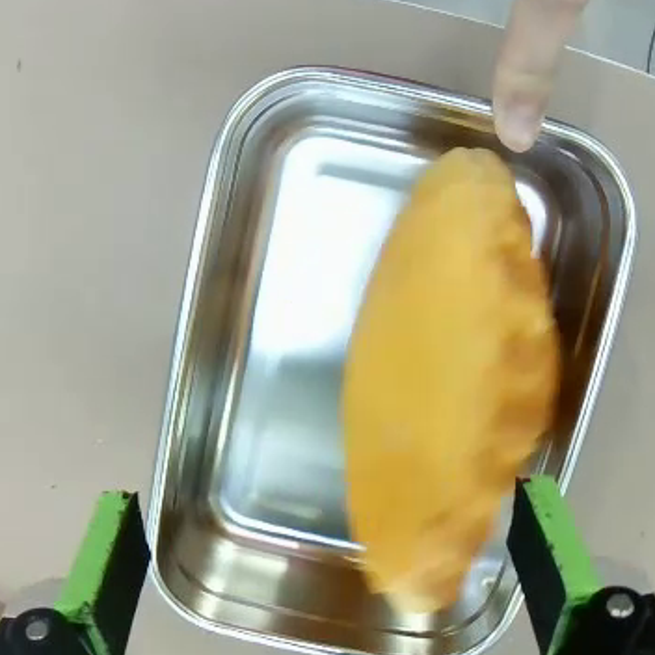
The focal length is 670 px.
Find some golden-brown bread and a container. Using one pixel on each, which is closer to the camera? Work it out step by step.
Golden-brown bread: at (451, 378), depth ≈ 19.0 cm
Container: at (319, 153), depth ≈ 23.5 cm
Comparison: 19.0 < 23.5
Closer: golden-brown bread
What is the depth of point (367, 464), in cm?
21.2
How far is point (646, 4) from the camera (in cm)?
100.8
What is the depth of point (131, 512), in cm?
14.1
